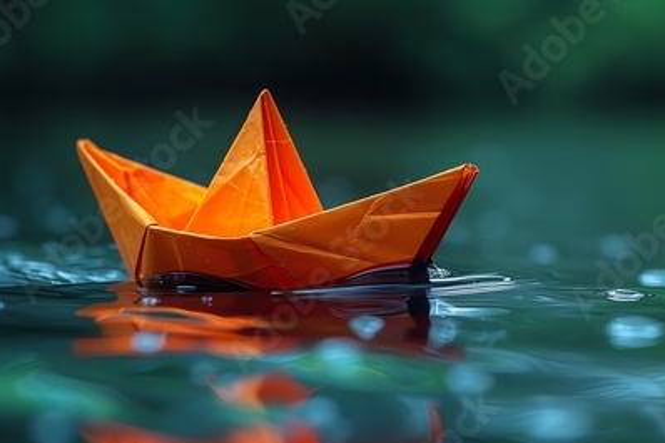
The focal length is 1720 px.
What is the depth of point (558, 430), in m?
0.481
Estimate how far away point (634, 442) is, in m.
0.473
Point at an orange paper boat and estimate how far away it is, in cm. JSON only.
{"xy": [268, 214], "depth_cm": 62.1}
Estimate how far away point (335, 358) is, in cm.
53.6
